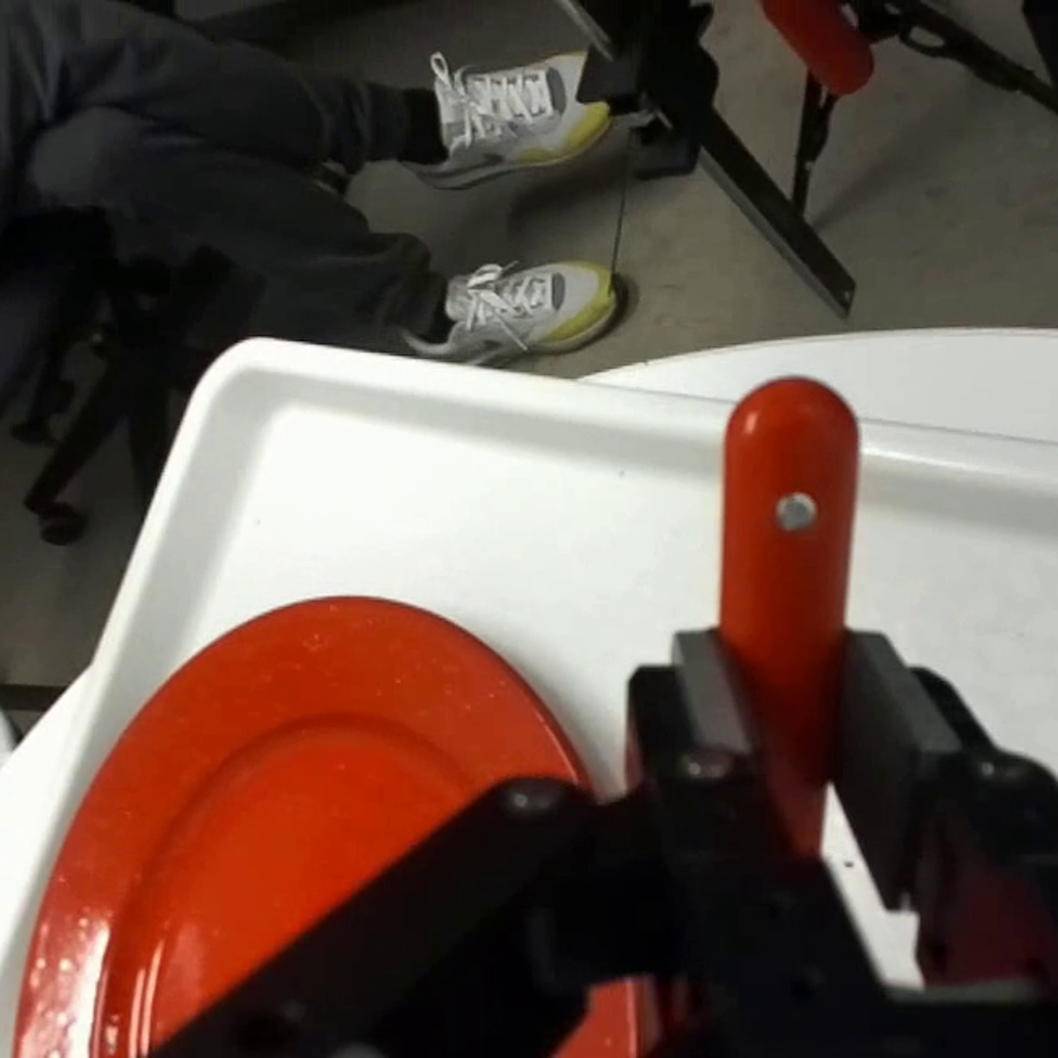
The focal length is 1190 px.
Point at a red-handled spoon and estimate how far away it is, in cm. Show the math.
Location: (790, 558)
Opposite edges: (720, 584), (846, 591)
Apparent span = √((846 − 720)² + (591 − 584)²) = 126 px
Actual span ≈ 1.6 cm
Distance from the camera = focal length × actual span / apparent span = 1190 × 1.6 / 126 = 15.1 cm
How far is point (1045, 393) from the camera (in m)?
0.296
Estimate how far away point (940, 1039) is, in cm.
9.1
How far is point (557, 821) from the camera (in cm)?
11.5
